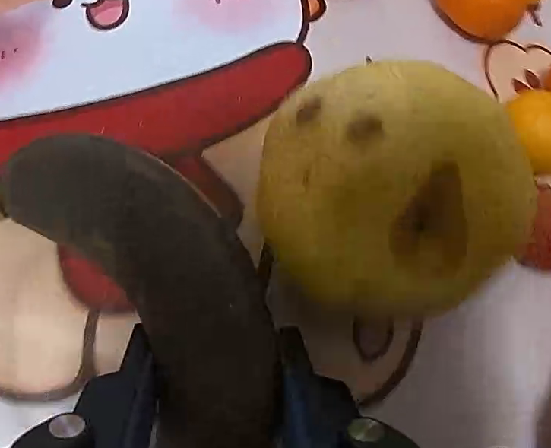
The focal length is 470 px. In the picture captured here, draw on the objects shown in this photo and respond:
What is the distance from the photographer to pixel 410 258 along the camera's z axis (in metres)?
0.101

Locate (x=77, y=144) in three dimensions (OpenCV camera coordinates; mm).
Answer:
(-51, -21, 112)

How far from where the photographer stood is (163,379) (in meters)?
0.103

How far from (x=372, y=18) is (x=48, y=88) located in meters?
0.132

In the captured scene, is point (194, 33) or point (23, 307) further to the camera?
point (194, 33)

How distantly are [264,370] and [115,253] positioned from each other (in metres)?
0.045

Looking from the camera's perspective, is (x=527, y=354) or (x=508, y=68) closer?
(x=527, y=354)

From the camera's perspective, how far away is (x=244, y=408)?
0.331ft

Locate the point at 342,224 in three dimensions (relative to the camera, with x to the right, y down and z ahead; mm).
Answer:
(14, 0, 99)

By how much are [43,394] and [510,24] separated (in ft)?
0.732

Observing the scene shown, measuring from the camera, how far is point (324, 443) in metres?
0.080

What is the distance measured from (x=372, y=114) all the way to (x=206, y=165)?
0.068 metres

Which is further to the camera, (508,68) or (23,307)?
(508,68)

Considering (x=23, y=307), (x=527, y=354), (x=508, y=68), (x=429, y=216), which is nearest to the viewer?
(x=429, y=216)

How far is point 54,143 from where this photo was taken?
0.114 meters

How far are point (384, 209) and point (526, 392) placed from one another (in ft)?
0.337

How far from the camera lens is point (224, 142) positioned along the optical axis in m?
0.151

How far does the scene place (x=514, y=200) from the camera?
10.3cm

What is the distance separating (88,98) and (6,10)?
65 millimetres

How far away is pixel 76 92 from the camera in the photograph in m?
0.149

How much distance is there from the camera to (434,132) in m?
0.095

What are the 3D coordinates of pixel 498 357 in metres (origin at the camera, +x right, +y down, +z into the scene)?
(0.078, 0.045, 0.144)

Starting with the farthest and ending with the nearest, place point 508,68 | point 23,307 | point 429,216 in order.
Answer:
point 508,68
point 23,307
point 429,216
